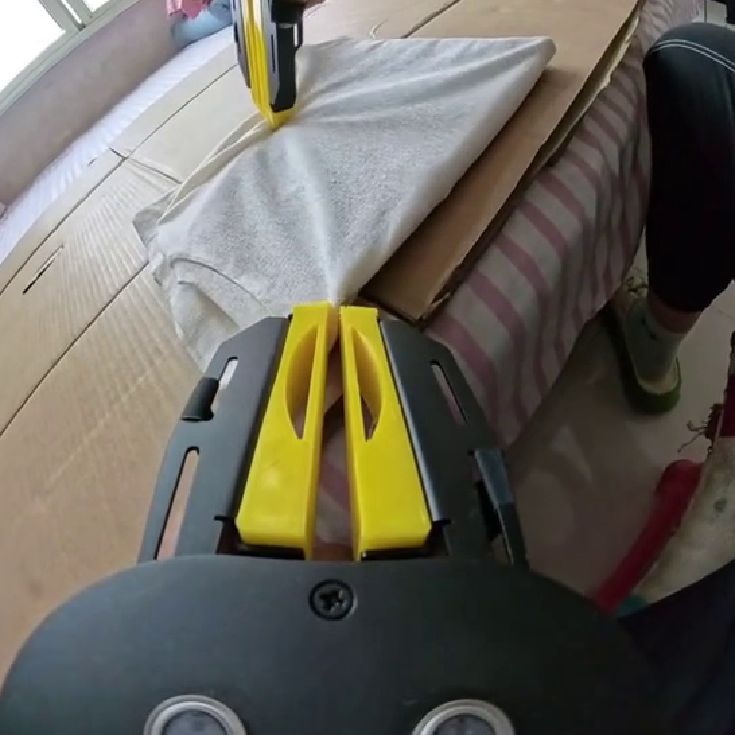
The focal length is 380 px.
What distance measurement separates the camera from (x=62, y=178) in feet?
3.474

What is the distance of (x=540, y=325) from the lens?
328mm

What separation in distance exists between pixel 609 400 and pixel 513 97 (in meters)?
0.747

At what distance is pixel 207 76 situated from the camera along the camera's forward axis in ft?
2.583

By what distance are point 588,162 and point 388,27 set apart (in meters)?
0.463

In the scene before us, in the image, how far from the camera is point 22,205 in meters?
1.245

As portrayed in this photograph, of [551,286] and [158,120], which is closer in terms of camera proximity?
[551,286]

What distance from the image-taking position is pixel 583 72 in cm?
28.0

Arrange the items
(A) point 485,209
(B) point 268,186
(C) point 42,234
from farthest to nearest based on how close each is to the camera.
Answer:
(C) point 42,234 > (B) point 268,186 > (A) point 485,209

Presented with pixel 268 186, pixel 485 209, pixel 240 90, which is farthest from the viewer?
pixel 240 90

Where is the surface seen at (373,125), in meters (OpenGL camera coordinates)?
(0.011, 0.226, -0.312)

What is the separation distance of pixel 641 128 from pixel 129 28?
2.739 m

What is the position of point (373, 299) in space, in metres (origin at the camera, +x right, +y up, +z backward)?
(0.004, 0.047, -0.258)

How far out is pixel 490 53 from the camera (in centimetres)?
30.6

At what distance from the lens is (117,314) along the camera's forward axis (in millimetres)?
354

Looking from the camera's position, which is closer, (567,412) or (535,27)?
(535,27)

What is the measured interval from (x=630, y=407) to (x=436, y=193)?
793 mm

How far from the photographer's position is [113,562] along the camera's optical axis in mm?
218

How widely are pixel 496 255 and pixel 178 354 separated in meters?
0.268

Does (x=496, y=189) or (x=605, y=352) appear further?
(x=605, y=352)

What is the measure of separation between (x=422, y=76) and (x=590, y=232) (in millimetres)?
243

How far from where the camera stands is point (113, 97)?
1595 mm

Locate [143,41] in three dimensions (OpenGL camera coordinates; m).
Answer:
(-1.370, 2.001, -1.501)
